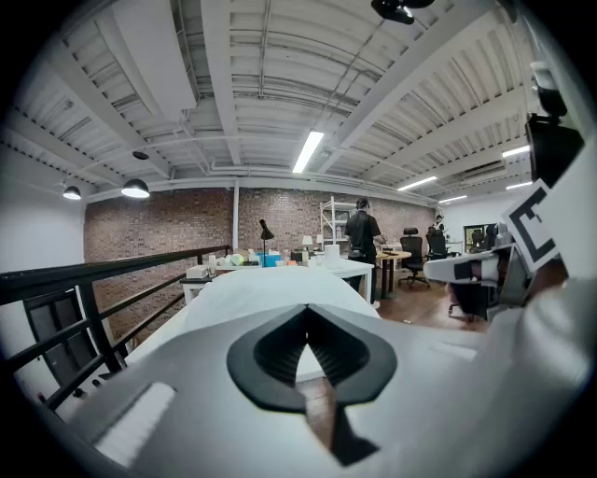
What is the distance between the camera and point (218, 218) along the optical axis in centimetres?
305.2

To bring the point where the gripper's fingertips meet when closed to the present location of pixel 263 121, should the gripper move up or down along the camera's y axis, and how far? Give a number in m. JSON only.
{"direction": "up", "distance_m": 1.921}

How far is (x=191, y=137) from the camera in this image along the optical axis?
1.664 meters

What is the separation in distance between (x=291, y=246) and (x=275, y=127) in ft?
8.352

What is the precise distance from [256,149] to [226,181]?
43.00 inches

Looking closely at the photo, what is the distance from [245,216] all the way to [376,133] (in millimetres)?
3303

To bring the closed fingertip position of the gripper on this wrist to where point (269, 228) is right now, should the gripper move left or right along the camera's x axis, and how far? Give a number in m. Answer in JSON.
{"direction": "left", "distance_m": 0.804}

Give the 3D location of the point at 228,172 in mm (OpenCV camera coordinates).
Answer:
(-1657, -1415, 2803)

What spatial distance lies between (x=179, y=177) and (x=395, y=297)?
541.0 cm

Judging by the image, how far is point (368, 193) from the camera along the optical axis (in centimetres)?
413.9

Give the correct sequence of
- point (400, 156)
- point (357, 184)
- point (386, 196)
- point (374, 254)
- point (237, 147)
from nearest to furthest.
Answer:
point (374, 254) → point (237, 147) → point (400, 156) → point (357, 184) → point (386, 196)

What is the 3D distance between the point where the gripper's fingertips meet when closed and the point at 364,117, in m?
2.327

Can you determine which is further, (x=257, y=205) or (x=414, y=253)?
(x=257, y=205)

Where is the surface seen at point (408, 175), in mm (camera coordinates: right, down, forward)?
(3335, -1902, 3645)

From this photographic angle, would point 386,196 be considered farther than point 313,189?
Yes

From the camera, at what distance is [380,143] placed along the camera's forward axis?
8.012 feet

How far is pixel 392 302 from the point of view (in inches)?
74.47

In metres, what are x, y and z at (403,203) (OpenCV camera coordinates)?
(3.799, -1.179, 4.587)

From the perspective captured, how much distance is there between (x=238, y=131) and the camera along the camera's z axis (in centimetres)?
203.5

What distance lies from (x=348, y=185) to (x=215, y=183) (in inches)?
140.64

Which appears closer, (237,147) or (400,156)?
(237,147)

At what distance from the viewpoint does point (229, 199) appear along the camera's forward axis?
10.312 ft

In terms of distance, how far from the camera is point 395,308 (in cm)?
168.7

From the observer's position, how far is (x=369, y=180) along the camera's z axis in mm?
3734

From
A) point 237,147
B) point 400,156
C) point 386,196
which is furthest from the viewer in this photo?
point 386,196

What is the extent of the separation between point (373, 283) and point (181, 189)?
4.543 m

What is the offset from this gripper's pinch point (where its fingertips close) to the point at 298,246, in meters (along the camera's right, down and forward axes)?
(-0.086, 0.235, 3.390)
